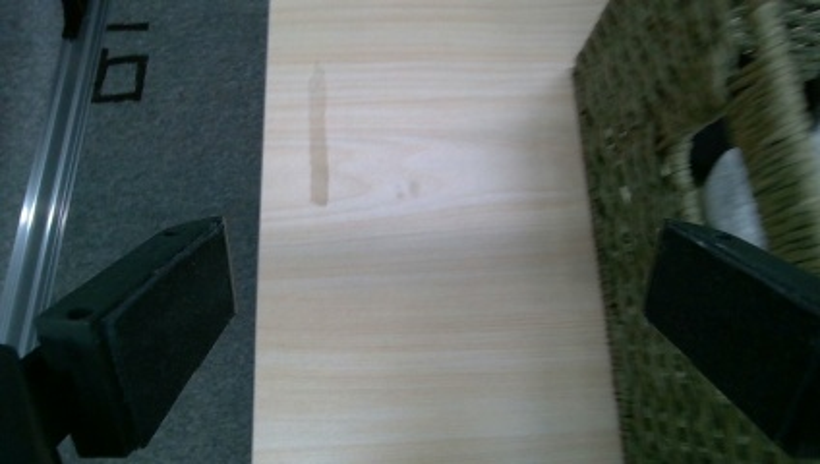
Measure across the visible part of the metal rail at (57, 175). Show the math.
True size: about 9.4 cm
Endpoints: (31, 170), (74, 179)
Apparent size = sqrt((74 - 31)^2 + (179 - 170)^2) = 44 px
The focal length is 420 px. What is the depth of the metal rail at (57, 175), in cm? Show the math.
Depth = focal length * true size / apparent size = 420 * 9.4 / 44 = 89.7 cm
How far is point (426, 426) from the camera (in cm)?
20.4
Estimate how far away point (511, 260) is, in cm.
22.5
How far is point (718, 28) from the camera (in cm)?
13.6
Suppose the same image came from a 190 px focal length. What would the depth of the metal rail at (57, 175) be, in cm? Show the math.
Depth = focal length * true size / apparent size = 190 * 9.4 / 44 = 40.6 cm
